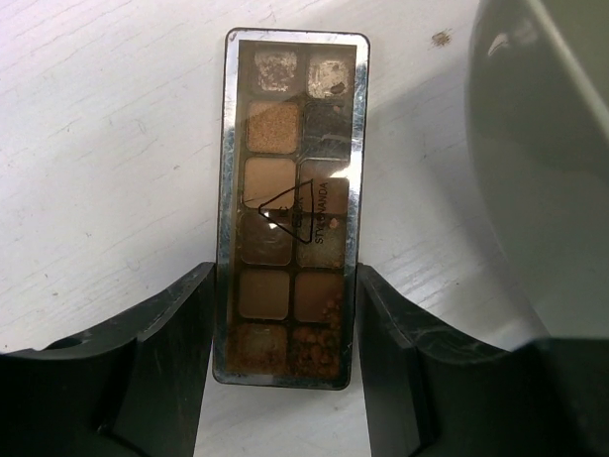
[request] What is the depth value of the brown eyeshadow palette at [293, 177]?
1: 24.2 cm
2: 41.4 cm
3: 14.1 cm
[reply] 3
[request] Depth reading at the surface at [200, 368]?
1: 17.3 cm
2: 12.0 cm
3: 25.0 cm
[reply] 2
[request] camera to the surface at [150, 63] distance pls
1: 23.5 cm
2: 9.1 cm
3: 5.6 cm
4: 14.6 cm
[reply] 4
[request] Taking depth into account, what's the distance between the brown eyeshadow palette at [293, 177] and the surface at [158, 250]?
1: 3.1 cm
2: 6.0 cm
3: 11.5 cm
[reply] 2
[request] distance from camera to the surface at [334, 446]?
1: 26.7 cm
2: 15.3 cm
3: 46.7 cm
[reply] 2
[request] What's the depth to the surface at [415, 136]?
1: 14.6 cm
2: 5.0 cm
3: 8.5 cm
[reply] 1
